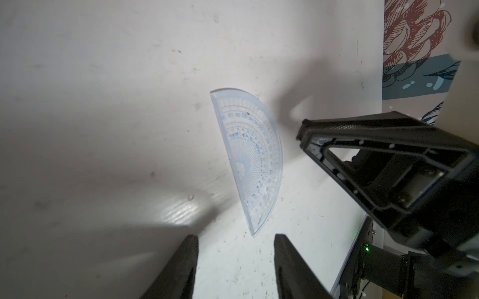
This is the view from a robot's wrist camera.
Operator: how much further forward from the jaw tips to the half-round protractor at (248, 128)
(a) 0.028 metres
(b) 0.015 metres
(c) 0.053 metres
(d) 0.008 metres
Robot: (c)
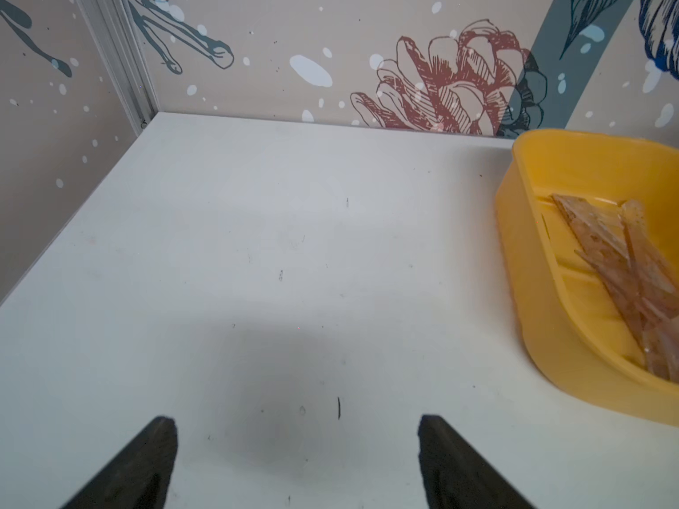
Operator: how much further forward from the jaw tips to the yellow storage box at (580, 342)
(a) 0.159 metres
(b) 0.077 metres
(c) 0.328 metres
Robot: (b)
